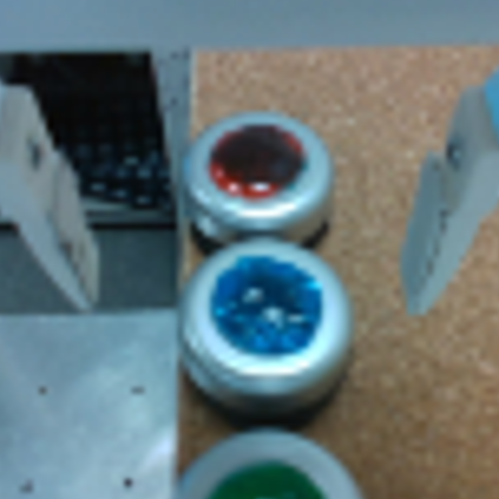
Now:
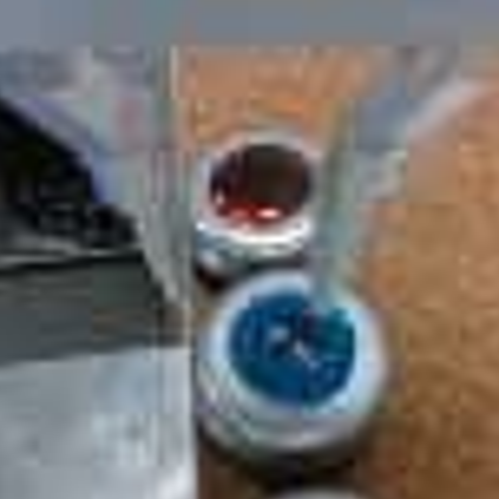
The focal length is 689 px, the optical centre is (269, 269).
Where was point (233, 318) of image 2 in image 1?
[215, 277]
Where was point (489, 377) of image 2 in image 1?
[445, 352]
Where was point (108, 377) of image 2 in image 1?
[117, 335]
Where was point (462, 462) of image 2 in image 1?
[411, 423]
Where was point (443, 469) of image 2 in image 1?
[393, 427]
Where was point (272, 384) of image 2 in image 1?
[245, 337]
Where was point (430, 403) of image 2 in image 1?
[389, 370]
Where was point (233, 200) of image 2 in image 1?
[229, 173]
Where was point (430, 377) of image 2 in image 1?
[392, 347]
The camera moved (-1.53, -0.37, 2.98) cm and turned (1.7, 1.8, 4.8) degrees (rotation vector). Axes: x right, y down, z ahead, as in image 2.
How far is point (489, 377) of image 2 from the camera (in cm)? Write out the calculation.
In image 1: (445, 352)
Lens distortion: small
Without the rotation = (445, 352) rotated by (-1.7, -1.8, -4.8) degrees = (430, 358)
Parallax in x = 430 − 489 = -59 px
Pixels from centre = 430 − 269 = 161 px
Depth = (focal length × move right − pixels from centre × move ahead) / parallax = (689 × (-1.53) − 161 × 2.98) / (-59) = (-1054.17 − 479.78) / (-59) = -1533.95 / (-59) = 26.0 cm
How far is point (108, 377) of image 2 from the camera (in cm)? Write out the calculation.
In image 1: (117, 335)
Lens distortion: small
Without the rotation = (117, 335) rotated by (-1.7, -1.8, -4.8) degrees = (101, 370)
Parallax in x = 101 − 108 = -7 px, too small to triangulate
Depth by eye ≈ 75.6 cm
